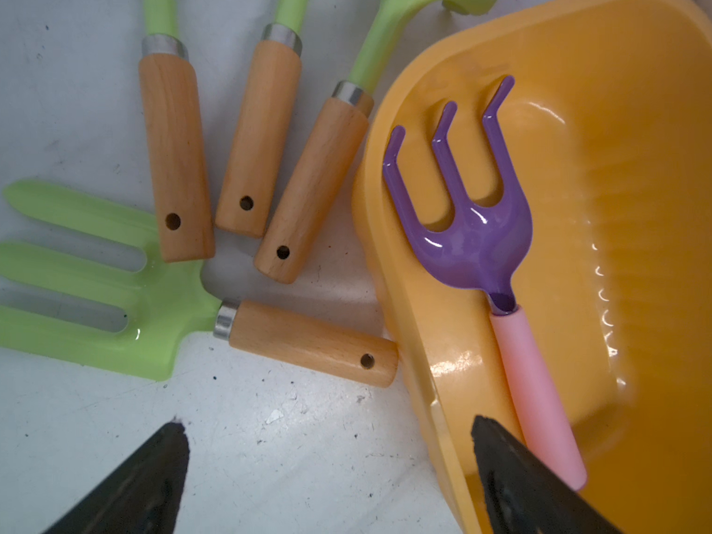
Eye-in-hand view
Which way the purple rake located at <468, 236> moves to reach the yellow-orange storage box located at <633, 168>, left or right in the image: right.
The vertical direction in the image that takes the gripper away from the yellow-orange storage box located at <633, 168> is down.
